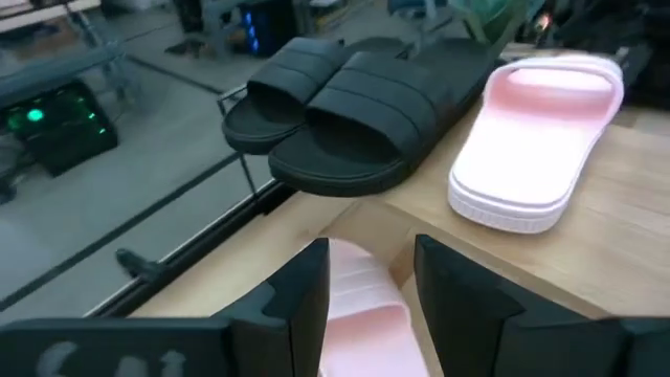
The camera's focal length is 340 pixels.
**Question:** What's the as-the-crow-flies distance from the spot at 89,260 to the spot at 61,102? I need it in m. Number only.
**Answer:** 1.14

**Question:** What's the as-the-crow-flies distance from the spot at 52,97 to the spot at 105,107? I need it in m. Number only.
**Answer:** 0.52

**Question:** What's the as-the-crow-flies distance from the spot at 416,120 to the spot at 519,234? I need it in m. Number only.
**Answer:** 0.11

